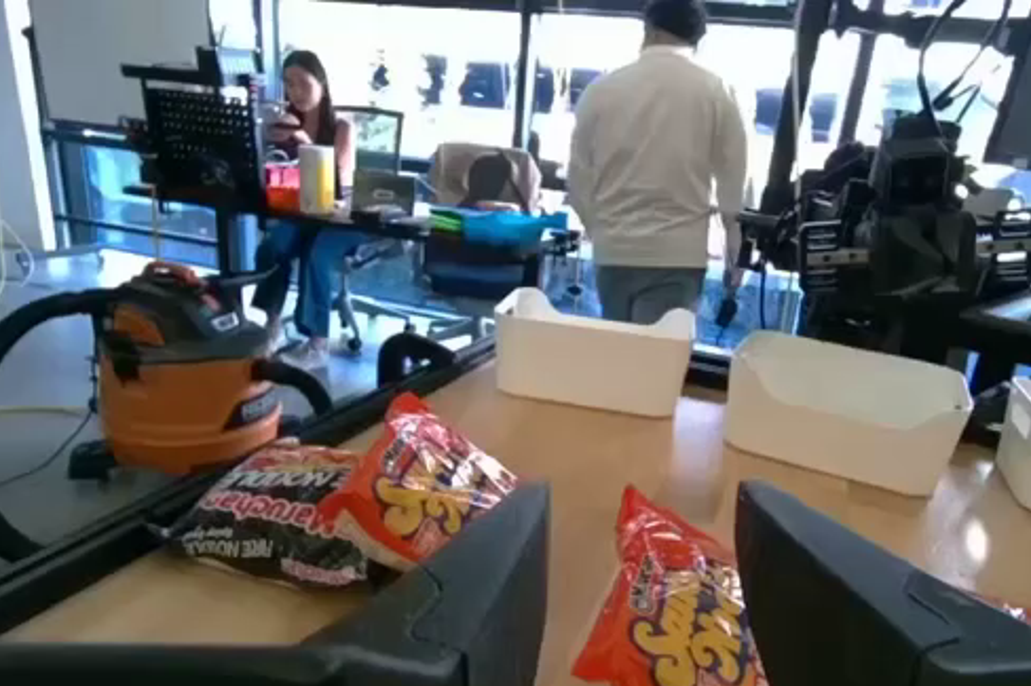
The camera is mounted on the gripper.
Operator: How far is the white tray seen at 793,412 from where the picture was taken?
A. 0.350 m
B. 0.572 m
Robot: B
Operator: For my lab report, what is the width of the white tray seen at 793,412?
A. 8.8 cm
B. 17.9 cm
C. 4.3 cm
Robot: B
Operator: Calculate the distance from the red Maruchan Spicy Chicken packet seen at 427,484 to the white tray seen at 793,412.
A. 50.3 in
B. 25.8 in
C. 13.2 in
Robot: C
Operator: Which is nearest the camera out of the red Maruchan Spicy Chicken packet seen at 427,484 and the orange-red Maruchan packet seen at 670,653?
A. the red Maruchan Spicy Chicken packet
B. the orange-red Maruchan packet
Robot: B
